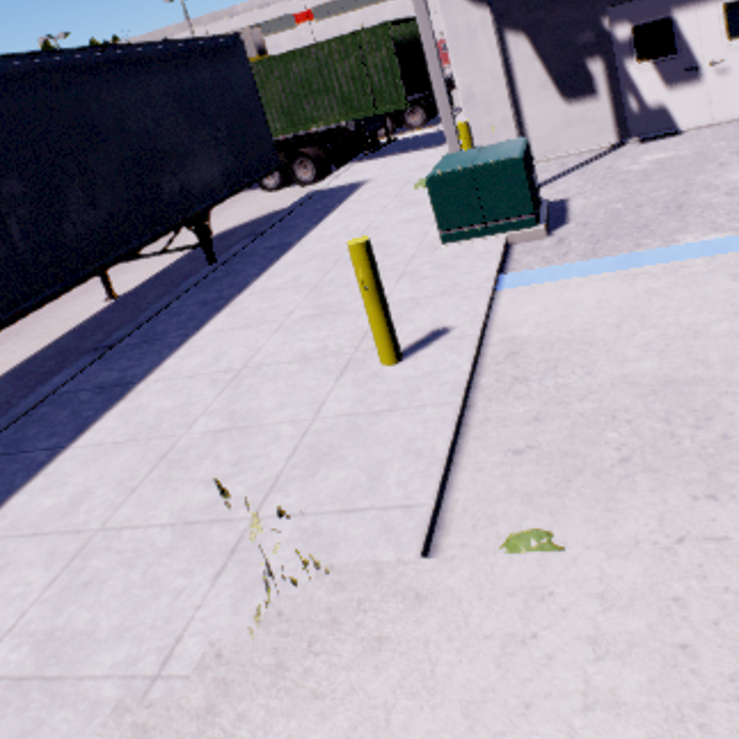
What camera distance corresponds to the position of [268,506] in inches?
206

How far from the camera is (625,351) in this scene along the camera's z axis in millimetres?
5996

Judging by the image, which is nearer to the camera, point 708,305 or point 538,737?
point 538,737

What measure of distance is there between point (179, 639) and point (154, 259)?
12715mm

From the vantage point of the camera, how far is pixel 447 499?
4.90 m

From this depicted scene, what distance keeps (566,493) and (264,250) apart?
8918mm

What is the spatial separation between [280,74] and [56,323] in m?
9.86

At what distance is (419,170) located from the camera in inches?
623

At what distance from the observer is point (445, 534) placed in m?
4.61

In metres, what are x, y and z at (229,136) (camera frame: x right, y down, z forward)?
(-2.58, -4.36, 13.06)

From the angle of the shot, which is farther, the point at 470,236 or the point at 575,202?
the point at 575,202

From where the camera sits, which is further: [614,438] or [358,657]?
[614,438]

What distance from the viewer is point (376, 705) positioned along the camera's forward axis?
2392 mm

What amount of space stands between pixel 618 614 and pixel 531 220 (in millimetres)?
7026

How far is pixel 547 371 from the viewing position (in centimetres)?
605

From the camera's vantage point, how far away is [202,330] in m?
9.27

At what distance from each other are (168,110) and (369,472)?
27.4 feet

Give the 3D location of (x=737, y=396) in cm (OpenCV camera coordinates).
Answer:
(249, 15, 500)

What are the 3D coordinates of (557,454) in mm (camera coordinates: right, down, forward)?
(1249, 519, 5006)

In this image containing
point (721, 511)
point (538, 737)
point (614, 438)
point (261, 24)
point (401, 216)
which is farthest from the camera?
point (261, 24)

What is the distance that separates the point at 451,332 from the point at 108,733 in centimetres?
497

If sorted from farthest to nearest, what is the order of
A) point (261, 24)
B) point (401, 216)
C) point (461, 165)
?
point (261, 24) > point (401, 216) > point (461, 165)

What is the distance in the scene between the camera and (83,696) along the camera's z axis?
4.13 meters
